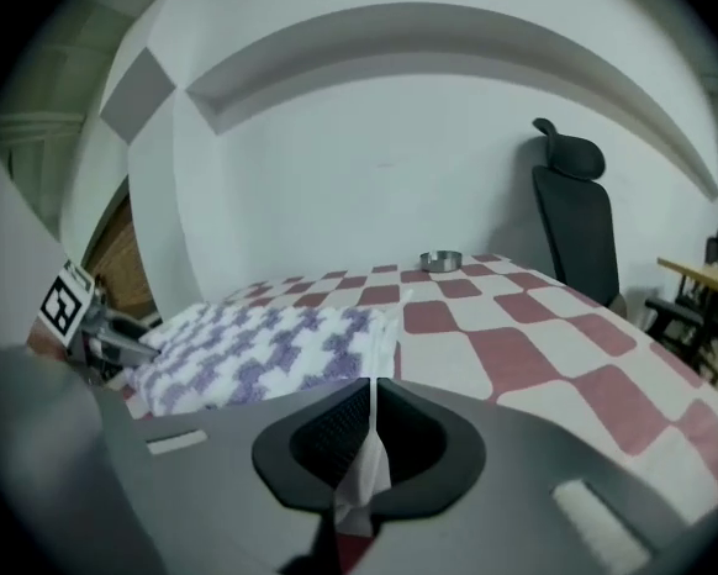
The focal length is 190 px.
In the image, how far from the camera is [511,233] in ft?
1.53

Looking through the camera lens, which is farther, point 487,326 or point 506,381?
point 487,326

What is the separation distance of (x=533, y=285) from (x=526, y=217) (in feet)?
1.21

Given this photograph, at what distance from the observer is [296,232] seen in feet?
1.87

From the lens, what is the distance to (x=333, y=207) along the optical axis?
531 millimetres

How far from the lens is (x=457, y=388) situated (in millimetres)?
125

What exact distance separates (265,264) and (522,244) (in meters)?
0.87

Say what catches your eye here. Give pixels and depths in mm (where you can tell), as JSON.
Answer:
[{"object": "chair", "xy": [574, 225]}, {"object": "bowl", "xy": [441, 262], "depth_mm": 383}]

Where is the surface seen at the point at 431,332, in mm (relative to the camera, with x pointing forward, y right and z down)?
(202, 83, 52)

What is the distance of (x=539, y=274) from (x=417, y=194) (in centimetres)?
37.1

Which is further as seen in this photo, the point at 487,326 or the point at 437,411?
the point at 487,326

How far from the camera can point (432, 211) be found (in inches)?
19.37

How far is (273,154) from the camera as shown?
1.631 feet

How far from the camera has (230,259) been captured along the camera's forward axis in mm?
603

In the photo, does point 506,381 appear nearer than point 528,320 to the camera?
Yes

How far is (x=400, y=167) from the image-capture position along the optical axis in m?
0.47

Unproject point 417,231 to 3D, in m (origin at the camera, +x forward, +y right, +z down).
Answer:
(0.518, 0.170, -0.166)

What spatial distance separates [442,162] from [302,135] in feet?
1.38
